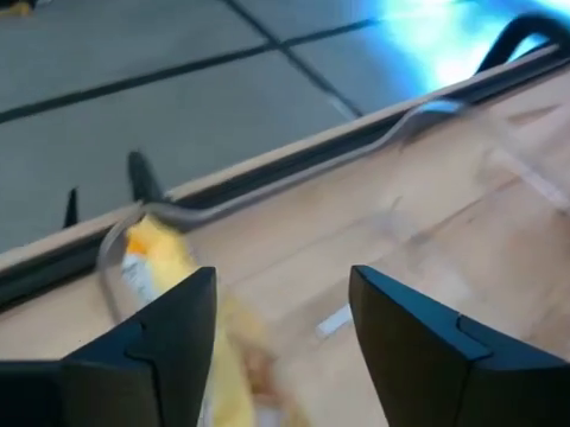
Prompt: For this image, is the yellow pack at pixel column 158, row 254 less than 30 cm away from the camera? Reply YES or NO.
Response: YES.

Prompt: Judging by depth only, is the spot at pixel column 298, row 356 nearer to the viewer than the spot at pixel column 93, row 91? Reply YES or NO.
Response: YES.

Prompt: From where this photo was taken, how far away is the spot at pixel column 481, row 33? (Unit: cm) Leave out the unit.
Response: 269.9

